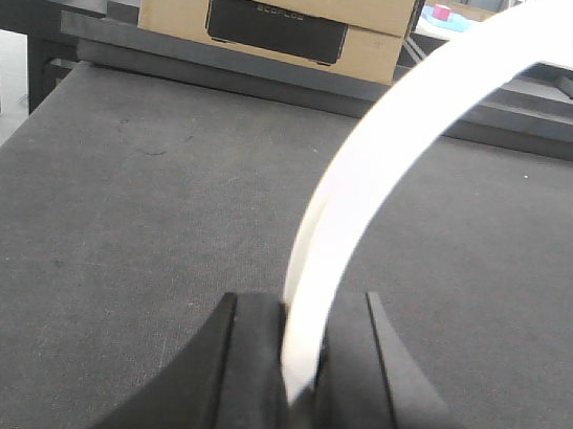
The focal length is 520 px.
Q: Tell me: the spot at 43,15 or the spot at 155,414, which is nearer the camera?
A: Should be the spot at 155,414.
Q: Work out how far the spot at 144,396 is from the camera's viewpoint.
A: Estimated at 0.077 m.
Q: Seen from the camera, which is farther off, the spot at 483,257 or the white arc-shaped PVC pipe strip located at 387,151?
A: Looks like the spot at 483,257.
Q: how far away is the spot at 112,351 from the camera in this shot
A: Around 0.429 m.
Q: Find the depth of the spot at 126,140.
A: It's about 0.705 m away.
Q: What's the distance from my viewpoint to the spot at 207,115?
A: It's about 0.823 m away.
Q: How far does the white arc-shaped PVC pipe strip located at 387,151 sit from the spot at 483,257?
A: ~0.633 m
